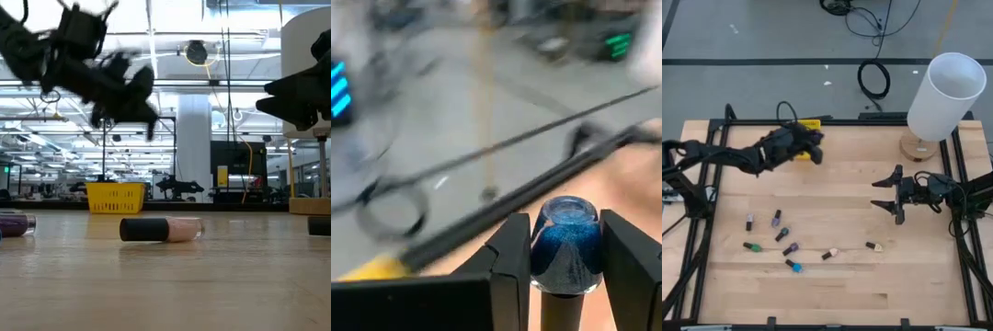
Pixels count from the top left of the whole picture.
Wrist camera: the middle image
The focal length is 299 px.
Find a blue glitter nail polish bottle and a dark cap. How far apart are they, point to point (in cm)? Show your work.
Blue glitter nail polish bottle: pixel (564, 247), depth ≈ 9.1 cm
Dark cap: pixel (559, 311), depth ≈ 10.4 cm
Offset across the image ≈ 2.6 cm
Depth offset = 10.4 - 9.1 = 1.3 cm
Straight-line distance = √(offset across the image² + depth offset²) = √(2.6² + 1.3²) = 2.9 cm
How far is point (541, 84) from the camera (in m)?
3.182
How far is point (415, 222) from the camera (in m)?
1.362
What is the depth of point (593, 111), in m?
2.780
